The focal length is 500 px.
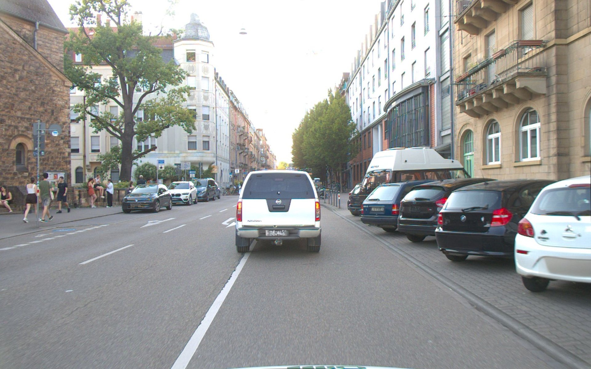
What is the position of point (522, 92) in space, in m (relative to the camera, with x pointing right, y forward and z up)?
(7.99, 17.90, 3.07)

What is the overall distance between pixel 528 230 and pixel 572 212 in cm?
63

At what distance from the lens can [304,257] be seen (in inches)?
405

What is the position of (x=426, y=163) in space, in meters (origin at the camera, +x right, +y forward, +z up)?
(4.42, 17.38, 0.61)

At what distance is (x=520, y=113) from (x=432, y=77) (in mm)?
13851

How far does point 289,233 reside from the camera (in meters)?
9.81

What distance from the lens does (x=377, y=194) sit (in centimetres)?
1447

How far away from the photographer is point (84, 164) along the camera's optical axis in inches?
2486

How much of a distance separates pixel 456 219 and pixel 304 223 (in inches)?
114

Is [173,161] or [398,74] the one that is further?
[173,161]

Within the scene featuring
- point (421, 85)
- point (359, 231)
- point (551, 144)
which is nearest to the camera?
point (359, 231)

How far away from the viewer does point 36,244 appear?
12.8m

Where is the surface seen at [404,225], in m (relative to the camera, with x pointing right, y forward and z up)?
(2.46, 11.75, -1.00)

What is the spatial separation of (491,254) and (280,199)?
12.7 feet

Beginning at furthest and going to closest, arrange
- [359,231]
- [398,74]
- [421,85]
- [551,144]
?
[398,74] > [421,85] > [551,144] > [359,231]

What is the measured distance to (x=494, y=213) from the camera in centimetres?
802

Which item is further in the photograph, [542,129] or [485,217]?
[542,129]

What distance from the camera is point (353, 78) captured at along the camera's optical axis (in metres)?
72.1

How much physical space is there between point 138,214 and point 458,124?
17.5 meters

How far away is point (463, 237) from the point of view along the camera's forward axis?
842 centimetres

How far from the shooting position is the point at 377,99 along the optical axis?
173 feet

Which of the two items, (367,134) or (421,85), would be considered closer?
(421,85)

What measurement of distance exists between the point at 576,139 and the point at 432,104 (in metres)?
16.7
